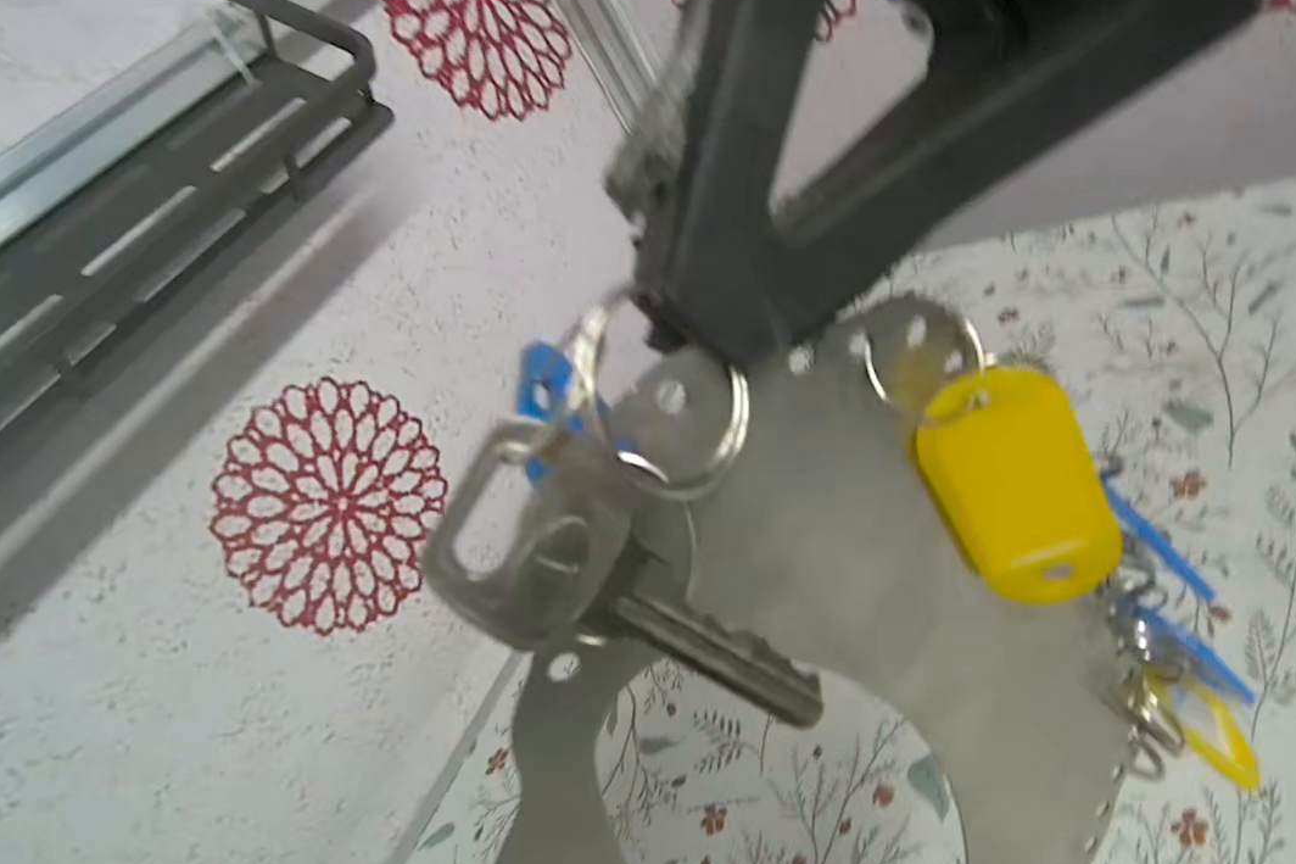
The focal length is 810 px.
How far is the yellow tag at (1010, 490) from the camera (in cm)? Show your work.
Real size ≈ 2.2 cm
Edge pixels: (943, 518), (1092, 457)
Apparent size = sqrt((1092 - 943)^2 + (518 - 457)^2) = 161 px
Depth = focal length * real size / apparent size = 810 * 2.2 / 161 = 11.1 cm
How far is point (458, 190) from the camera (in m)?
0.668
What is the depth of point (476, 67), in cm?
68.2
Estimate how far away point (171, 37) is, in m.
0.506
